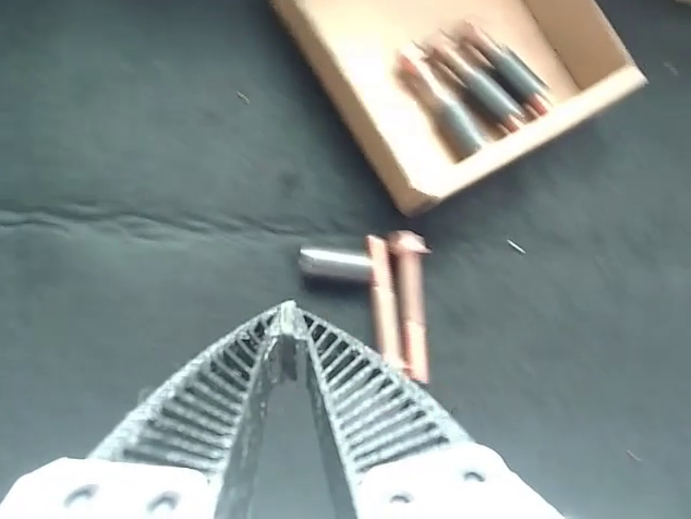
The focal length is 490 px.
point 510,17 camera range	0.313m
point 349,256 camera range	0.257m
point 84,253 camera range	0.233m
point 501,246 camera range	0.282m
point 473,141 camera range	0.277m
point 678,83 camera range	0.339m
